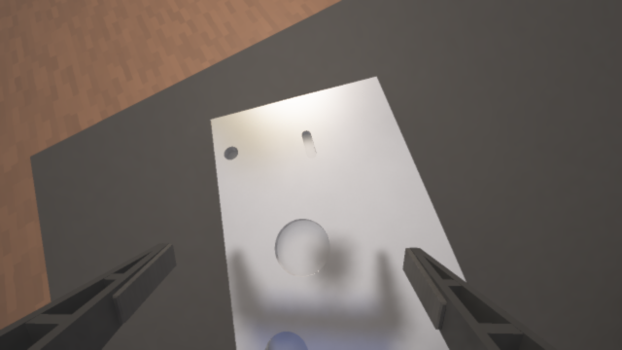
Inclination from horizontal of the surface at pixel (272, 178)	0 deg
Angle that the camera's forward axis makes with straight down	20 deg
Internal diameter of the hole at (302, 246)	3 centimetres
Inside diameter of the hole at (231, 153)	1 centimetre
